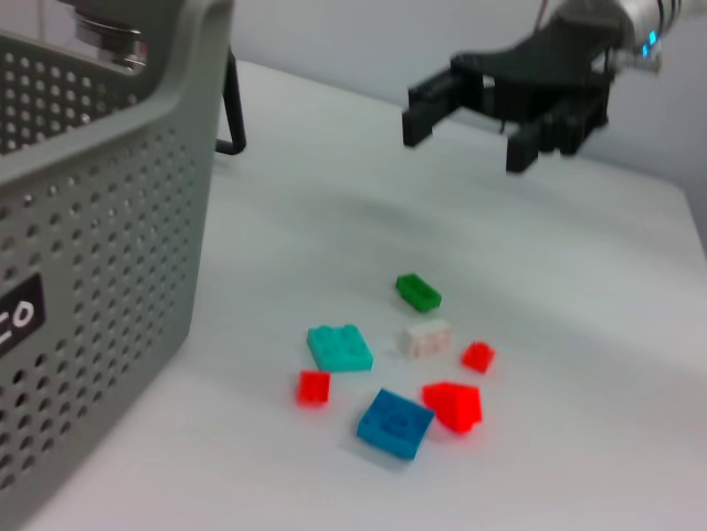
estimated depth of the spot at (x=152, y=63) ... 340 mm
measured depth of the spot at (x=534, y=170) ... 737 mm
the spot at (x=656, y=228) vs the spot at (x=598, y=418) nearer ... the spot at (x=598, y=418)
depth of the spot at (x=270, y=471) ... 316 mm
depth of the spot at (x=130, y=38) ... 493 mm
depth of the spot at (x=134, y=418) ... 328 mm
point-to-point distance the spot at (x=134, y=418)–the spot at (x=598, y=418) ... 258 mm
